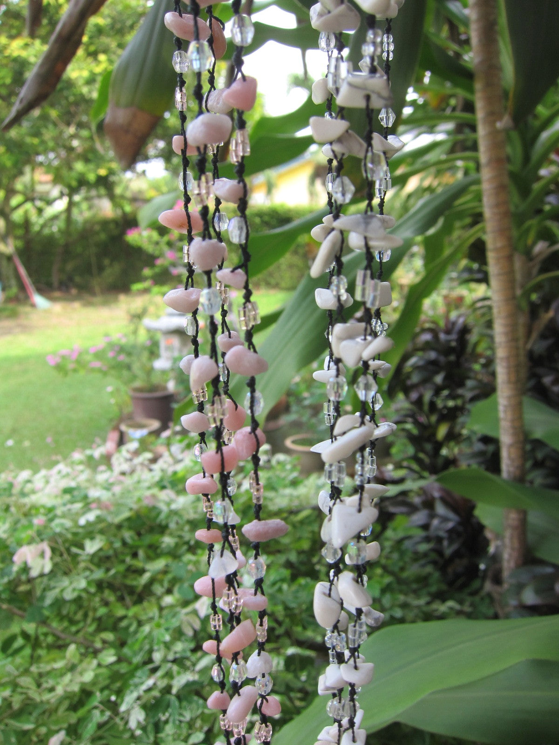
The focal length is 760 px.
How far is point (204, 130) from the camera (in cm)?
14.9
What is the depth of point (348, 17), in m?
0.148
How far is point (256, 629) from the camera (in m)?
0.193
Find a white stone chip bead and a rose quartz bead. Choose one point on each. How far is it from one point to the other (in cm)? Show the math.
White stone chip bead: at (347, 444), depth ~ 15.6 cm
Rose quartz bead: at (264, 530), depth ~ 17.8 cm
Difference across the image ~ 2.8 cm
Depth difference = 17.8 - 15.6 = 2.2 cm
Straight-line distance = sqrt(difference across the image**2 + depth difference**2) = sqrt(2.8**2 + 2.2**2) = 3.6 cm
